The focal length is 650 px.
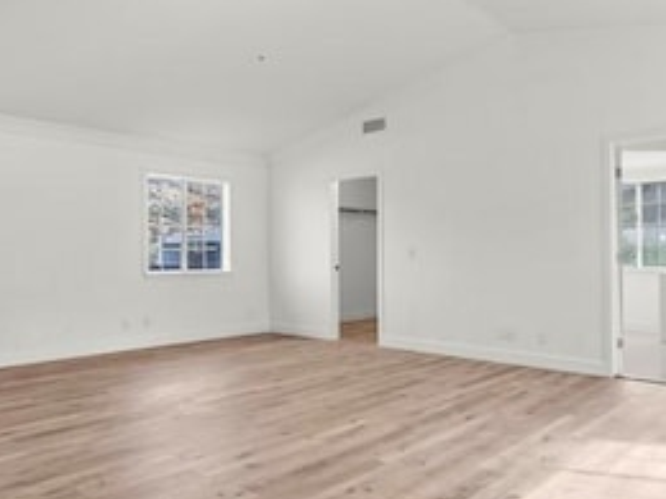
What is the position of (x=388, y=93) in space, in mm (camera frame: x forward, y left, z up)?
(7777, -665, 1853)

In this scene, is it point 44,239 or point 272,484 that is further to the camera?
point 44,239

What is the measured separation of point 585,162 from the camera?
616 cm

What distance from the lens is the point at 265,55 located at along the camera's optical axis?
6.33 meters

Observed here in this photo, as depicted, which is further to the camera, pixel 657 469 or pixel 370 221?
pixel 370 221

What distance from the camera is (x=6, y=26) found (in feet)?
16.9

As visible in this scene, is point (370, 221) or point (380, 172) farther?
point (370, 221)

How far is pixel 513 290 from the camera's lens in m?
6.65

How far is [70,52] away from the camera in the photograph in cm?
574

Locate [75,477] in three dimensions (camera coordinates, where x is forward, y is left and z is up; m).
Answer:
(3.41, 1.35, -1.20)

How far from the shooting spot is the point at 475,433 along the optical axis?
4162mm

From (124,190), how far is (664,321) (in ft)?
22.4

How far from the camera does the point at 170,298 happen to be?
27.3ft

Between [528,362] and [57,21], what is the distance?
207 inches

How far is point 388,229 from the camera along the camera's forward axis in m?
7.84

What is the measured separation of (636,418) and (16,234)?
6.14 meters

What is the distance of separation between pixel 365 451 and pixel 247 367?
3035 mm

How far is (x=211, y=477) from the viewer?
11.1 feet

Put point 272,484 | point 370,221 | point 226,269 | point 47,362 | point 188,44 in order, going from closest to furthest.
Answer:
point 272,484 → point 188,44 → point 47,362 → point 226,269 → point 370,221

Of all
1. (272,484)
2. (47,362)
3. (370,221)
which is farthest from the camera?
(370,221)

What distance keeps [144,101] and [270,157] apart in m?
2.71

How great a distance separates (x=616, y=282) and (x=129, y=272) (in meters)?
5.44

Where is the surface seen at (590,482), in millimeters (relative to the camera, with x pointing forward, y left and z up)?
(3287, -1326, -1202)
